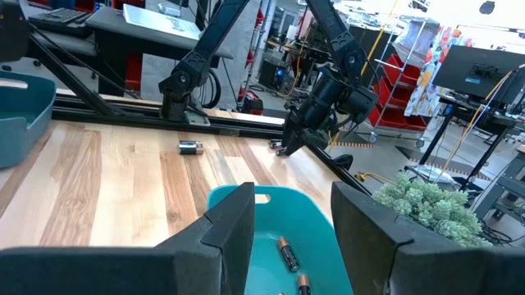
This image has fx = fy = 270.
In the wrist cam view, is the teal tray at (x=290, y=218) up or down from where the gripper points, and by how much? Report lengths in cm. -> Down: 17.0 centimeters.
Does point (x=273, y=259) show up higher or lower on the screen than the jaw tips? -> Lower.
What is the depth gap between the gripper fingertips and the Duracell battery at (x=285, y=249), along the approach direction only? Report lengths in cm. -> ~19.4 centimeters.
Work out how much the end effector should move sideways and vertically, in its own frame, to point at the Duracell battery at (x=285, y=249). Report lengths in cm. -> Right: 1.5 centimeters, down: 19.9 centimeters.
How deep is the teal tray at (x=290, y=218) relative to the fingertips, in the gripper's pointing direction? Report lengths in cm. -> ~22.4 centimeters.
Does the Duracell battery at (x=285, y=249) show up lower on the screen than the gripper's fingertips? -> Yes.
